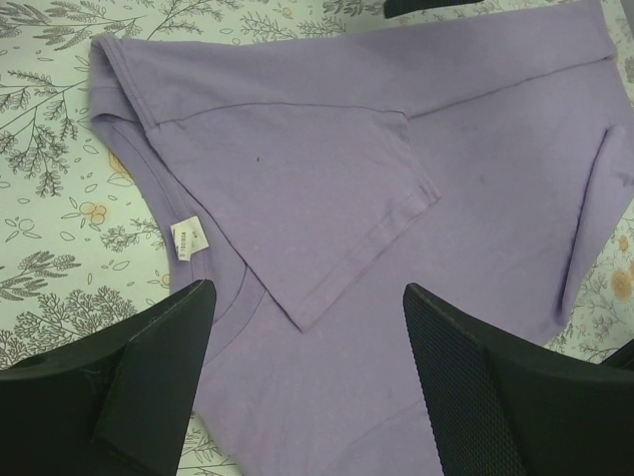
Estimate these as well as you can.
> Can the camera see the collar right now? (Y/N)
Y
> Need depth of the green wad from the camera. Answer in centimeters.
I can't find the green wad in this picture.
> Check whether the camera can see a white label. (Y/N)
Y
